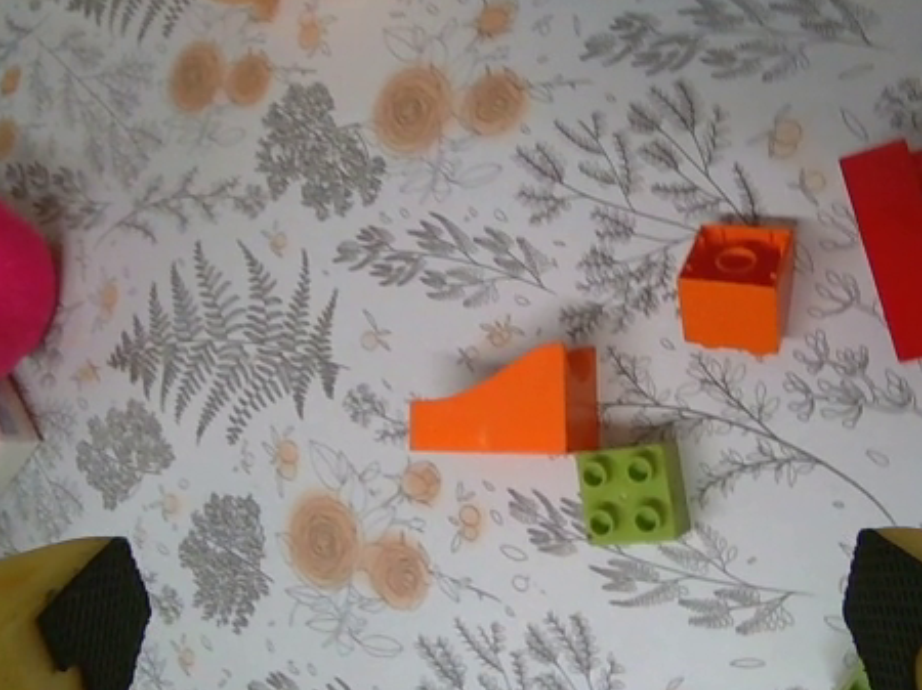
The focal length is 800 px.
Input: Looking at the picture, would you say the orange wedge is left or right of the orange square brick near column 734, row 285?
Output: left
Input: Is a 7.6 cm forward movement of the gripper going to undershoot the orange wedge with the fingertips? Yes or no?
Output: yes
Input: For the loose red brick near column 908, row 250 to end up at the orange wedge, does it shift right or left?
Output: left
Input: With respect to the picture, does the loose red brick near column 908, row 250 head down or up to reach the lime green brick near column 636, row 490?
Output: down
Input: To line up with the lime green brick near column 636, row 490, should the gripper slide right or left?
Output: right
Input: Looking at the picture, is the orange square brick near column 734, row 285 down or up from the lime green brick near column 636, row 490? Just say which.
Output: up
